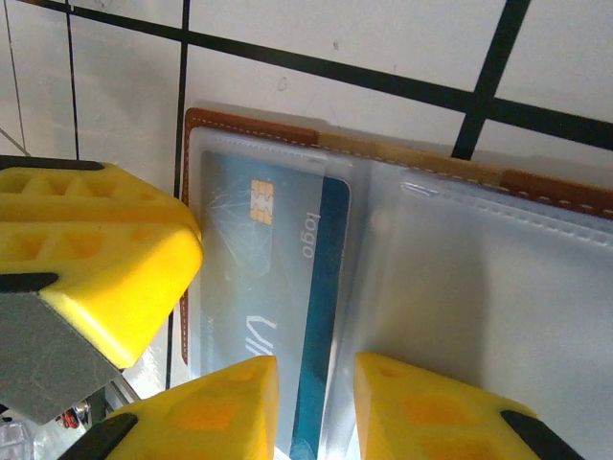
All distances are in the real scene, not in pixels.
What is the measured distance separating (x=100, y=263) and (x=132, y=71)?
0.314 feet

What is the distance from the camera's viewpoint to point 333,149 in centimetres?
9.2

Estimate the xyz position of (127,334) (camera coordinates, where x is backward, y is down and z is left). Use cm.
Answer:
(-9.6, 2.6, 4.6)

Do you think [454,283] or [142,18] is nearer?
[454,283]

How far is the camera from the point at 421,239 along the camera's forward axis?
0.246ft

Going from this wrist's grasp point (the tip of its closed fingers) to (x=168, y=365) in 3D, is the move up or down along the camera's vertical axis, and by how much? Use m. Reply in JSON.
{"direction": "down", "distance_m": 0.031}

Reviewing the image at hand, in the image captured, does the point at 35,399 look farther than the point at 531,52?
Yes

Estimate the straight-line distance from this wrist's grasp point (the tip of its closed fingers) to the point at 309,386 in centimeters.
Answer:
1.3

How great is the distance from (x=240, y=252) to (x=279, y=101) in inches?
1.74

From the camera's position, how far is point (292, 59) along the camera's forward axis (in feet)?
0.318

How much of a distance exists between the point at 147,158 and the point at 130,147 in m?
0.014

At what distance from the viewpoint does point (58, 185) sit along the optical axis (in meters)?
0.115

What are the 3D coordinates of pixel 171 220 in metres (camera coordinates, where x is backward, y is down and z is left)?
(-0.110, -0.004, 0.039)

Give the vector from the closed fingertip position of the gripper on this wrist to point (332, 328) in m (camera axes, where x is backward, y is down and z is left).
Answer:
(-0.002, -0.011, -0.005)

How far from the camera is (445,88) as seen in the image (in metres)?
0.074

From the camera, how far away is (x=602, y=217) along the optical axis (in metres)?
0.059

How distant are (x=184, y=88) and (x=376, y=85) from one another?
7.6 cm

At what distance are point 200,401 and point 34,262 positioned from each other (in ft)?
0.175

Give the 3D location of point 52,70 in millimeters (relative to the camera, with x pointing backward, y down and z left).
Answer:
(-207, -90, 141)

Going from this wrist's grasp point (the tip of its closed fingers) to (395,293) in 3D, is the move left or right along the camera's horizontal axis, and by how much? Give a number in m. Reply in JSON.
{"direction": "right", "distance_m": 0.017}

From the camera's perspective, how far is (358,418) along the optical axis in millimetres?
85

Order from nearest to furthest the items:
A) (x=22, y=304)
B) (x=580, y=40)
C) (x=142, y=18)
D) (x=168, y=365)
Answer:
(x=580, y=40) → (x=22, y=304) → (x=142, y=18) → (x=168, y=365)

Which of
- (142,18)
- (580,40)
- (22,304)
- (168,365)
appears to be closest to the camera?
(580,40)

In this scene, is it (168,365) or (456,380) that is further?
(168,365)

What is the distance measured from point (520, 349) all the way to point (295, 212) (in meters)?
0.056

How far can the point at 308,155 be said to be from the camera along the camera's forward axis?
3.50 inches

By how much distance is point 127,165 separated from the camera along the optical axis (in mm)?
171
